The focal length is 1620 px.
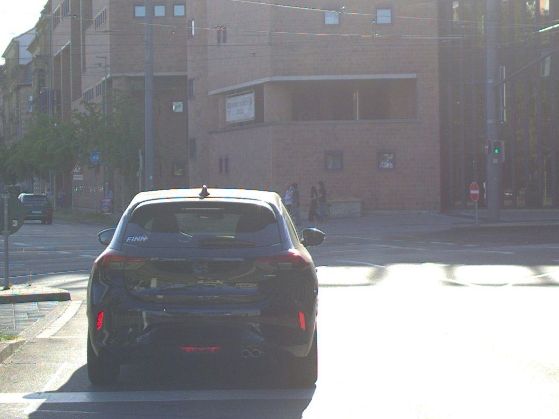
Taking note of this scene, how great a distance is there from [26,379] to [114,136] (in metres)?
67.4

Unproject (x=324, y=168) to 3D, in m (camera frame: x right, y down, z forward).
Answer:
(2.09, -1.87, 74.72)

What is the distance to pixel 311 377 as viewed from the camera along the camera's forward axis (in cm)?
1154

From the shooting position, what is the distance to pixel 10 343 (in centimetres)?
1442

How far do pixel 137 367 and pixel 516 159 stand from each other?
56246 millimetres

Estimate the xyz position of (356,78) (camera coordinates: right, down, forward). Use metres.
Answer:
(3.56, -6.01, 74.87)

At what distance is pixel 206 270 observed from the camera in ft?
36.2

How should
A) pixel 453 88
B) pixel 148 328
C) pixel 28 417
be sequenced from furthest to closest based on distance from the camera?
pixel 453 88 → pixel 148 328 → pixel 28 417

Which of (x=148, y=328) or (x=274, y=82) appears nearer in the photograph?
(x=148, y=328)

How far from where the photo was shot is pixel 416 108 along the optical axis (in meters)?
76.7

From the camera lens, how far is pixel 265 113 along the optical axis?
78.7 metres

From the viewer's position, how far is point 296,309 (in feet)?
36.8

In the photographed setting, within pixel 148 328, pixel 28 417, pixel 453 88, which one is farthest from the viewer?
pixel 453 88

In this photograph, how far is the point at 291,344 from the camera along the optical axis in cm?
1132

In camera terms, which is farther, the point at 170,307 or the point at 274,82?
the point at 274,82

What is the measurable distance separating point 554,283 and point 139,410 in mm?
14726

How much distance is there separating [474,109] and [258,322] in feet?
211

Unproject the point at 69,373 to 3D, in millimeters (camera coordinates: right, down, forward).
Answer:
(-1643, 1280, 12673)

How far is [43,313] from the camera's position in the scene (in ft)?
62.5

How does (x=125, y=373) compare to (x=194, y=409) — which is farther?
(x=125, y=373)

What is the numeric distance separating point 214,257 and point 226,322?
47 centimetres

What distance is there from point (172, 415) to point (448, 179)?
6462 centimetres

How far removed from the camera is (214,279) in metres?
11.3
